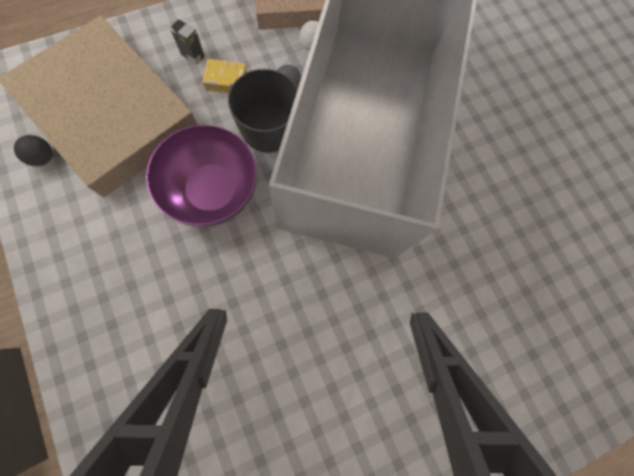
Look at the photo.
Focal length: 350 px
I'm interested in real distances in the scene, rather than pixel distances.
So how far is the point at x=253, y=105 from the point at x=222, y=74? 6.0 cm.
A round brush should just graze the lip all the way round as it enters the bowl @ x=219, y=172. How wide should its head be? 12.8 cm.
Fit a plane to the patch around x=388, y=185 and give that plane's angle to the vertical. 90 deg.
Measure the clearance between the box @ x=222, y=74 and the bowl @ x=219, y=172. 8.5 cm.
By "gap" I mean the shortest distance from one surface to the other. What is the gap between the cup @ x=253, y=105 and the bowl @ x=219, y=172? 0.9 cm.
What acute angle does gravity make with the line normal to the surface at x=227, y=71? 0 deg.
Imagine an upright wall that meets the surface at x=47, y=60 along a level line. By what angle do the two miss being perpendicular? 0 deg.
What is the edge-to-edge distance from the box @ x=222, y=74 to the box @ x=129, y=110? 4.4 cm.
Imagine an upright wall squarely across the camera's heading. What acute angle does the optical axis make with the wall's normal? 76 deg.
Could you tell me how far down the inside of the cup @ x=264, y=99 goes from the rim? 6.4 cm.
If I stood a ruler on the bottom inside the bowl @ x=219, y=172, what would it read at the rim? 4.4 cm.
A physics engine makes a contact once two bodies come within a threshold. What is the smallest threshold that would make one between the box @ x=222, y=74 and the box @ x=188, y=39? 1.7 cm.
